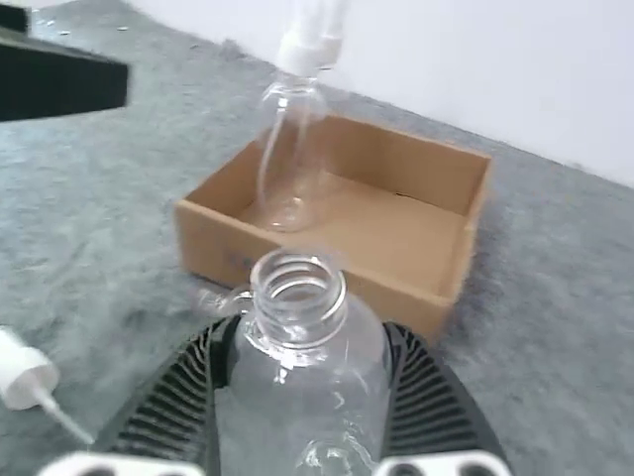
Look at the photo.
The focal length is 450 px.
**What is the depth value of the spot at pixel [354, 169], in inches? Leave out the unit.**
14.2

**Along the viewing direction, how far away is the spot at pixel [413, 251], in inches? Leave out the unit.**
12.2

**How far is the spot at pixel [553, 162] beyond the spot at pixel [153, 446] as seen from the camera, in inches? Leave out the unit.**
13.7

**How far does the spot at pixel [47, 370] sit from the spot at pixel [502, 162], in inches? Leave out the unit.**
15.2

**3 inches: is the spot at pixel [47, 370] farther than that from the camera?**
yes

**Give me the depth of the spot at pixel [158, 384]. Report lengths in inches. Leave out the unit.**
3.7

